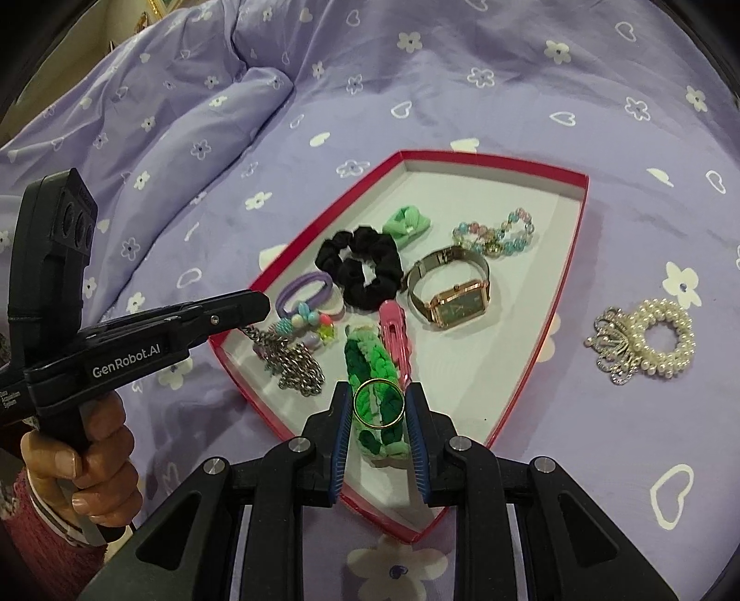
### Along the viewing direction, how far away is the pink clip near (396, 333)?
About 168 millimeters.

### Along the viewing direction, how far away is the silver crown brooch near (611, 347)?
About 125 millimeters.

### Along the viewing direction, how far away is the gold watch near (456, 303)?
About 160 millimeters.

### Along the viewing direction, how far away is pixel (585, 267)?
About 161 millimeters.

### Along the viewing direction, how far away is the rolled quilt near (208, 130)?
About 427 millimeters.

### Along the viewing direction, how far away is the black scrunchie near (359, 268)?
About 201 millimeters.

